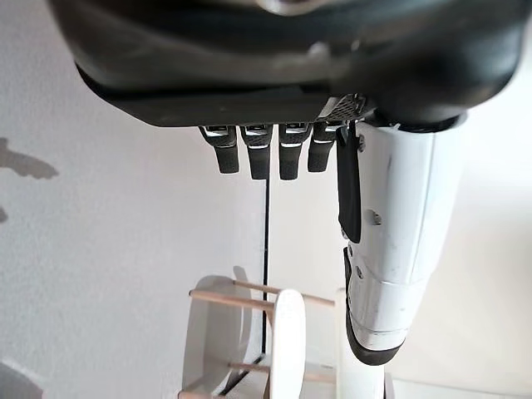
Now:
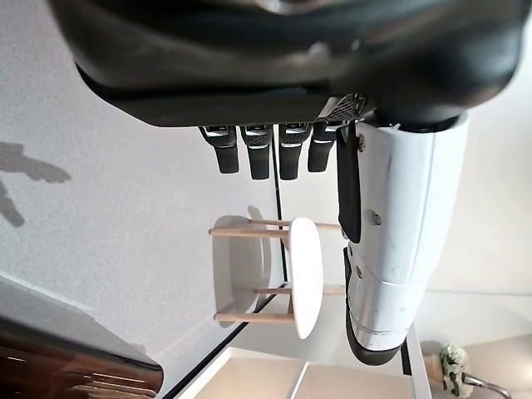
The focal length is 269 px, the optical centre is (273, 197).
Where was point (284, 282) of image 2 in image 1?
[262, 354]
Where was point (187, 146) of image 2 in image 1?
[183, 203]
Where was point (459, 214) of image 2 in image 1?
[447, 302]
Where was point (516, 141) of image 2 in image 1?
[501, 235]
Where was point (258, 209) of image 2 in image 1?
[244, 270]
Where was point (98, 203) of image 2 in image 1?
[79, 257]
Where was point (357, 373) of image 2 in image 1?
out of view
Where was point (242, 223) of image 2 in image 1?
[225, 283]
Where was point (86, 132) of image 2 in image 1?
[85, 184]
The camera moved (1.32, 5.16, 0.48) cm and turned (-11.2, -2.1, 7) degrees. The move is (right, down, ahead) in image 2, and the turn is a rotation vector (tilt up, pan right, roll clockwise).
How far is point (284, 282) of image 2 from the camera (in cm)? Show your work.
Match in image 1: (262, 354)
Lens distortion: small
With the camera's turn undone = (262, 354) rotated by (11.2, 2.1, -7) degrees = (287, 290)
Disparity in y = 290 - 282 = 8 px, too small to triangulate
Depth by eye ≈ 166.4 cm
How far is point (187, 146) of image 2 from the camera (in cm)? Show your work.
Match in image 1: (183, 203)
Lens distortion: small
With the camera's turn undone = (183, 203) rotated by (11.2, 2.1, -7) degrees = (191, 161)
Disparity in y = 161 - 146 = 15 px
Pixels from centre = 161 - 197 = -36 px
Depth = (focal length · move down - pixels from centre · move ahead) / disparity = (269 · 5.16 - (-36) · 0.48) / 15 = (1388.04 - (-17.28)) / 15 = 1405.32 / 15 = 93.7 cm
